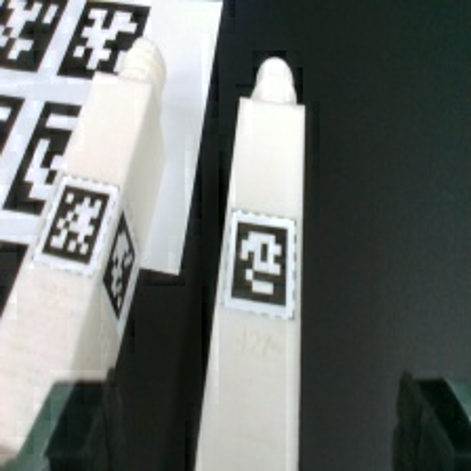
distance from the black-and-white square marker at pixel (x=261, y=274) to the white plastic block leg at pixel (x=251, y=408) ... 3 cm
